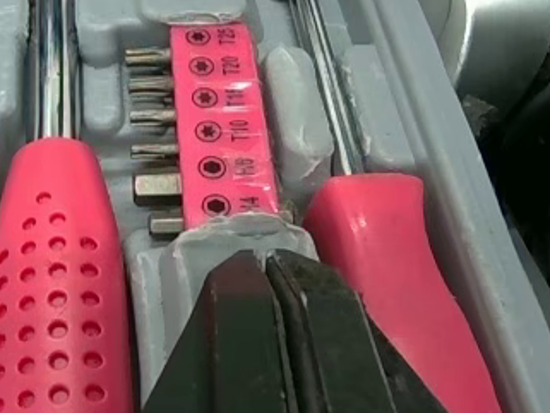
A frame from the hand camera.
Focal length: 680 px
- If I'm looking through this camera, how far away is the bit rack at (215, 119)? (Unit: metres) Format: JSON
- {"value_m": 0.117}
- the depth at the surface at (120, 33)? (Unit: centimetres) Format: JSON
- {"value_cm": 12.7}
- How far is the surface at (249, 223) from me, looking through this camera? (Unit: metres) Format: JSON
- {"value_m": 0.103}
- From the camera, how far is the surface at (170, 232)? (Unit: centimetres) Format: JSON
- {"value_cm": 10.6}
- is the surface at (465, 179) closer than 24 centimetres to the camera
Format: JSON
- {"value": true}
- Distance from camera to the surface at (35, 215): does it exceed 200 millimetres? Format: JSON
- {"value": false}
